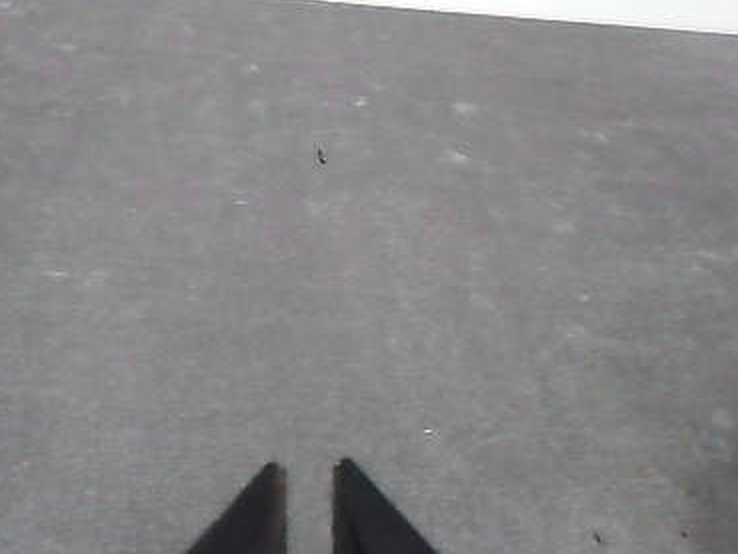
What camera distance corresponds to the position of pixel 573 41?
0.704 metres

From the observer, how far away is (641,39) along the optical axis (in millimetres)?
730

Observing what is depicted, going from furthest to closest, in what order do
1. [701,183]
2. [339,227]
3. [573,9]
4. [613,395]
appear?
[573,9]
[701,183]
[339,227]
[613,395]

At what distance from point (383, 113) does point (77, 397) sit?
29.9 centimetres

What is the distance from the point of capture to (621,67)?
0.666 meters

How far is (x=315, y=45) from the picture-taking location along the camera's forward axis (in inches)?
24.77

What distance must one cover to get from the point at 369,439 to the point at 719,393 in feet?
0.462

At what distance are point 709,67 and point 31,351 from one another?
0.556 metres

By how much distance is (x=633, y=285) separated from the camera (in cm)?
41.4

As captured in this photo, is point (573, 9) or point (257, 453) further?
point (573, 9)

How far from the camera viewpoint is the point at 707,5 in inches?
29.75

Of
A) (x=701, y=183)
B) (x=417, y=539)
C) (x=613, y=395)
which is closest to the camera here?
(x=417, y=539)

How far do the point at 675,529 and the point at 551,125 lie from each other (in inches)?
12.47

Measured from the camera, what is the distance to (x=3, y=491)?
0.867ft

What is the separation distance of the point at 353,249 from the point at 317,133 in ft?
0.402

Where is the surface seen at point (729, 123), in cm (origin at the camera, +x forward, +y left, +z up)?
(59.8, -22.9, 9.9)

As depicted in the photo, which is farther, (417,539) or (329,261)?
(329,261)

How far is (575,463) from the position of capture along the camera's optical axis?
12.21 inches

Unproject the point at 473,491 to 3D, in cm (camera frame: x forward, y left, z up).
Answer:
(29.3, -3.3, -6.8)

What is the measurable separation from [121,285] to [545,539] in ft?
0.619

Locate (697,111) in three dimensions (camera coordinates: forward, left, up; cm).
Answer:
(60.8, -21.3, 10.8)

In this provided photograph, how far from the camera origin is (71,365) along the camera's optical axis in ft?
1.034

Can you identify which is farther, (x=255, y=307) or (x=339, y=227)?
(x=339, y=227)
